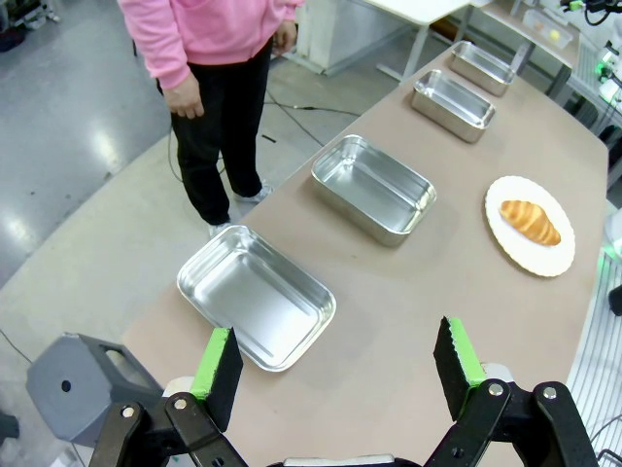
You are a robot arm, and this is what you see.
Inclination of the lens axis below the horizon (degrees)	59 degrees
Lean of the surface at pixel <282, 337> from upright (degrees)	89 degrees
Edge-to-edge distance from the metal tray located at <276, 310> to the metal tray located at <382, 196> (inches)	4.7 inches
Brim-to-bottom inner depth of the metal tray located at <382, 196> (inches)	2.1 inches
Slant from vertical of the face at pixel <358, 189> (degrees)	89 degrees
